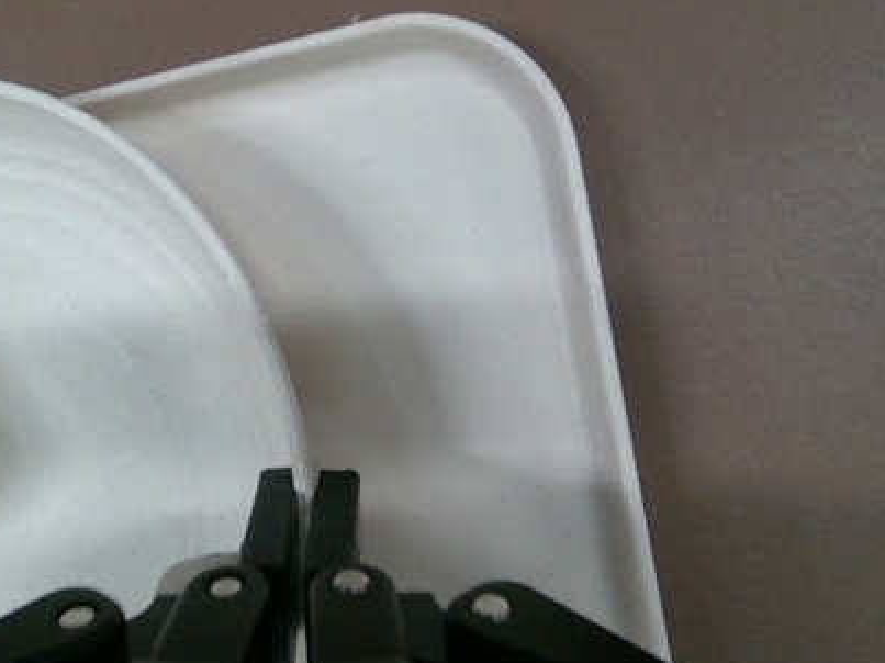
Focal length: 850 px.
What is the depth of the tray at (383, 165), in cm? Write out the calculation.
True size ≈ 13.8 cm
Opposite edges: (281, 45), (667, 643)
Size in the image = √((667 - 281)² + (643 - 45)²) = 712 px
Depth = focal length × true size / size in the image = 850 × 13.8 / 712 = 16.5 cm
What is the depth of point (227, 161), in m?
0.188
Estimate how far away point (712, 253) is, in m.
0.163
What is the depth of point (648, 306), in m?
0.165
